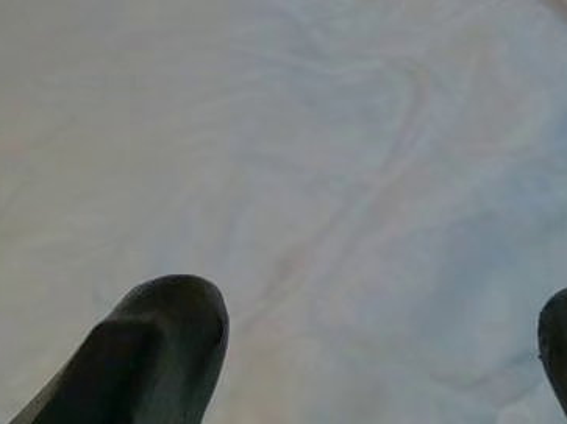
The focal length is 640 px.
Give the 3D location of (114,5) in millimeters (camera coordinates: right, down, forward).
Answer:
(-132, -163, 523)

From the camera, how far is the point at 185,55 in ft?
1.475

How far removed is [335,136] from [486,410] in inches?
6.75

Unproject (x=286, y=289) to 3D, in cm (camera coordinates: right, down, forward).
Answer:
(0.2, 3.6, 29.6)

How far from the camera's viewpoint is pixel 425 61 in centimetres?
37.1

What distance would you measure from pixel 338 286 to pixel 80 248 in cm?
14.9

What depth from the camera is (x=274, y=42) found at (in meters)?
0.429

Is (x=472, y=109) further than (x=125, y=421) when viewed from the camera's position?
Yes

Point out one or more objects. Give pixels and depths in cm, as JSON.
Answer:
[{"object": "white sheet", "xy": [299, 187], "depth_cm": 33.6}]

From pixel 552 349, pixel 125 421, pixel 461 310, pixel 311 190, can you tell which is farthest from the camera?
pixel 311 190

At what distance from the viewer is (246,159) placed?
36.3cm

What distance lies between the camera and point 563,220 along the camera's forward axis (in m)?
0.278

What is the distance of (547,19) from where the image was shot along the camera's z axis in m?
0.362

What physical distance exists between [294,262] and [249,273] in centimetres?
2.3

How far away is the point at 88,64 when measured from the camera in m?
0.477

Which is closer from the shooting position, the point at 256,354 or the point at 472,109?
the point at 256,354

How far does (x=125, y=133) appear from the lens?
1.347 ft

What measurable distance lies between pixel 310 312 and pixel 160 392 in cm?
21.4
